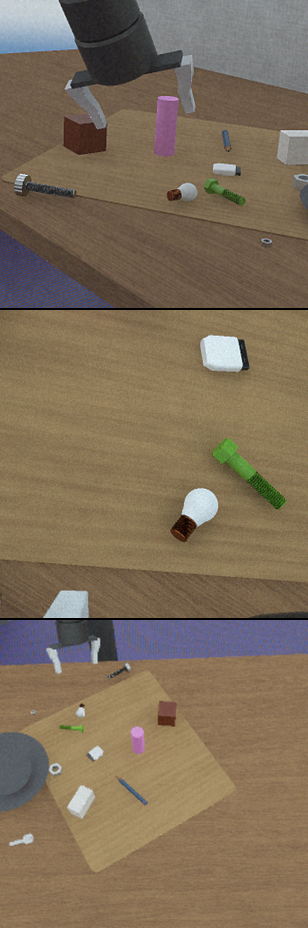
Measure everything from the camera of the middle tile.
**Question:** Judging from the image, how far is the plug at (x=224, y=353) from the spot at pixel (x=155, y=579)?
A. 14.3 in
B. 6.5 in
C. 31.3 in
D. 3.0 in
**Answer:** B

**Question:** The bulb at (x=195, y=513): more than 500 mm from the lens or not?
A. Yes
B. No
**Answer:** B

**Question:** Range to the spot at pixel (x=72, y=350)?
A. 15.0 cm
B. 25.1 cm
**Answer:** B

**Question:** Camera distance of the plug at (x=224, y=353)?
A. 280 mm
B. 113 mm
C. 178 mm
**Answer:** A

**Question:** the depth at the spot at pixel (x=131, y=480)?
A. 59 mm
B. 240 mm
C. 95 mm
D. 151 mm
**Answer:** B

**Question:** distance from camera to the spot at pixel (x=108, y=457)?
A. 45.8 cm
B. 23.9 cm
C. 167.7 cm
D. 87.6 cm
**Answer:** B

